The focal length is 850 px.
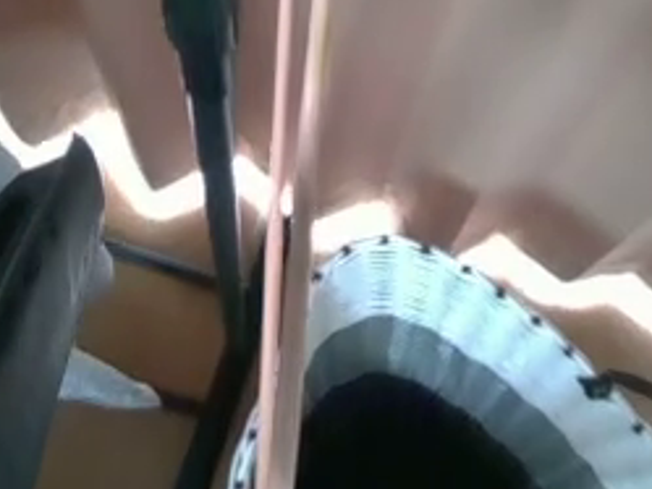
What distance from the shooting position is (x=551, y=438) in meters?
0.806

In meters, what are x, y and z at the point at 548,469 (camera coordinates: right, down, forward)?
(0.225, 0.225, 0.857)

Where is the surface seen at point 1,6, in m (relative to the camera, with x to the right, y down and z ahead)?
(-0.308, -0.228, 0.815)

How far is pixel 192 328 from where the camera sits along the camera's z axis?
3.459ft

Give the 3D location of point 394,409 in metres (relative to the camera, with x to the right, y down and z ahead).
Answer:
(0.075, 0.177, 0.928)

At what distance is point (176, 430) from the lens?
1024 mm

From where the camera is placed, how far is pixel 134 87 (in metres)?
0.847

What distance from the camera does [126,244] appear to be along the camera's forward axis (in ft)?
3.565

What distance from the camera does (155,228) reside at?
1.100 metres

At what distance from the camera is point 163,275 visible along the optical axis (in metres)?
1.067

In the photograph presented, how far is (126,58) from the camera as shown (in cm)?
79.1

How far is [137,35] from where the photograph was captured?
748 mm
